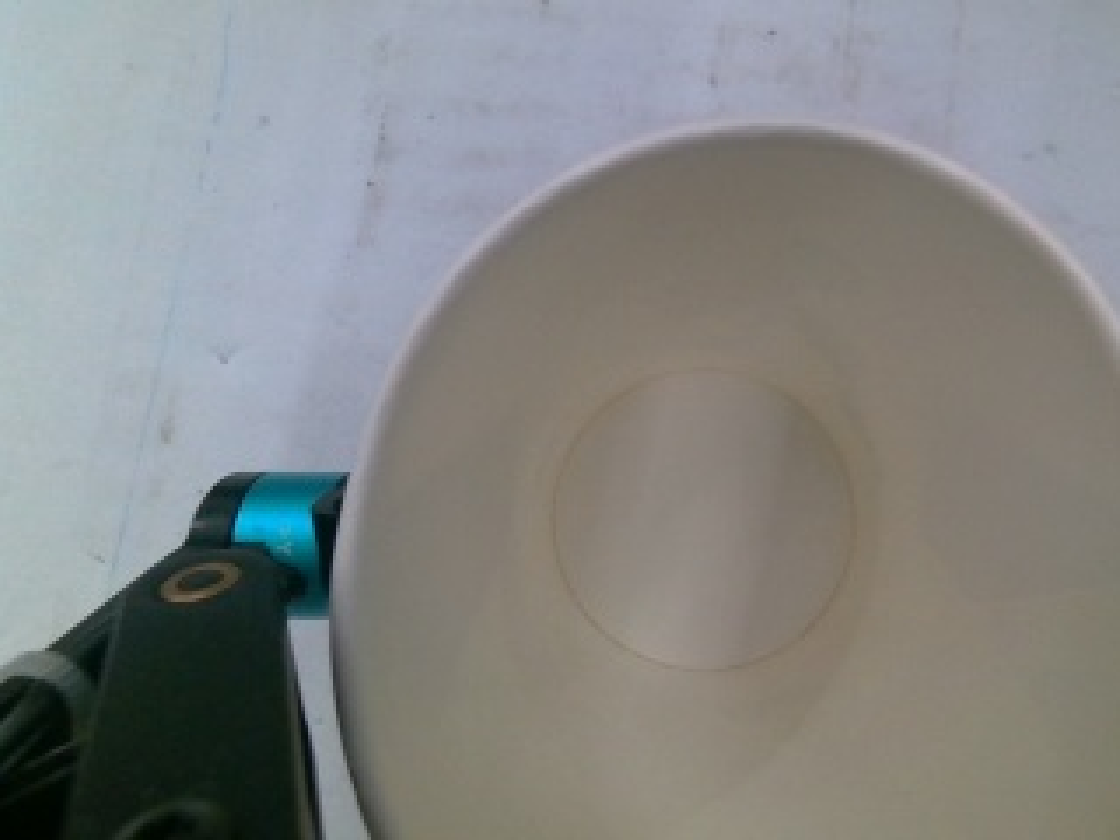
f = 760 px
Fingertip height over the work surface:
3.9 centimetres
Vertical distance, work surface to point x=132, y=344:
0.0 centimetres
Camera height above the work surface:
15.3 centimetres
